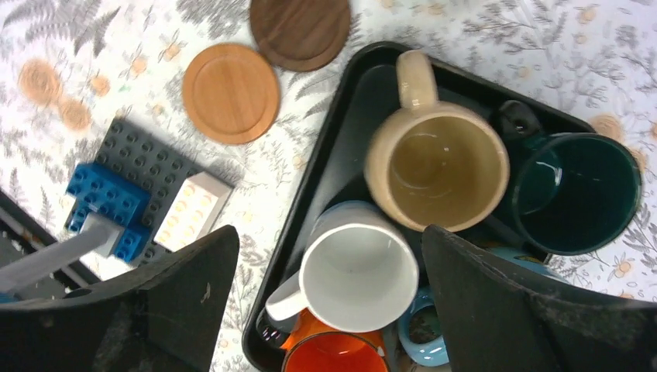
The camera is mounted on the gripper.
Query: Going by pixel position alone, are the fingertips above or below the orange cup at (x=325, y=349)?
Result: The fingertips appear above the orange cup at (x=325, y=349) in the image.
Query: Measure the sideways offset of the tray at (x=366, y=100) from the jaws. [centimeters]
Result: Best guess: 3.2 centimeters to the right.
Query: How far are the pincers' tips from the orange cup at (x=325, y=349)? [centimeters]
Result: It's 22.8 centimeters.
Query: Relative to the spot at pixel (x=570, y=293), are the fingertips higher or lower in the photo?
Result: In the photo, the fingertips appear higher than the spot at pixel (x=570, y=293).
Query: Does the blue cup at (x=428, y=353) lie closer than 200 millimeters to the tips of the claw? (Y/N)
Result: Y
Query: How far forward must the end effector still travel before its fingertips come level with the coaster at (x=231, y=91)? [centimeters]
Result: Approx. 18.2 centimeters.
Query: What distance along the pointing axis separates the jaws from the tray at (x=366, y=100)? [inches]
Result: The tray at (x=366, y=100) is 7.0 inches ahead.
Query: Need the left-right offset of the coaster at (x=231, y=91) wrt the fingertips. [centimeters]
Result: Close to 9.1 centimeters to the left.
